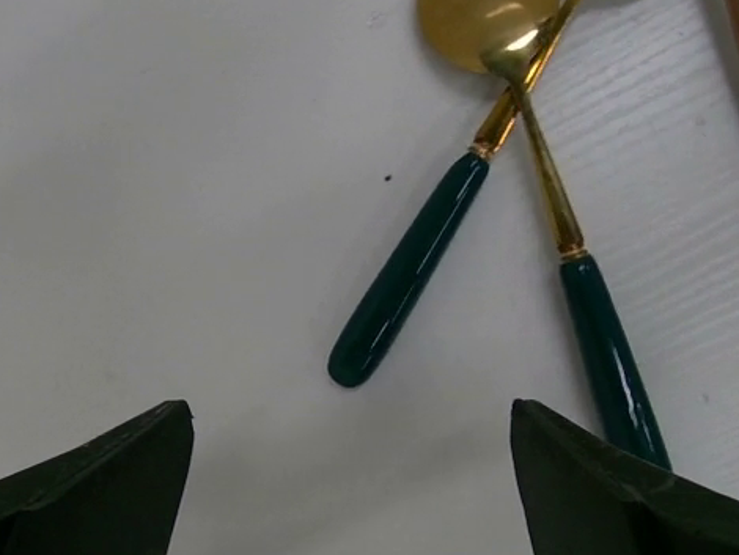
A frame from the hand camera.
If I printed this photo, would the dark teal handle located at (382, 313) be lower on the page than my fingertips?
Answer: no
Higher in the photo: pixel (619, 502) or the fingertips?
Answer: the fingertips
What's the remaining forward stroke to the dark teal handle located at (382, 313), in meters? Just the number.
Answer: 0.047
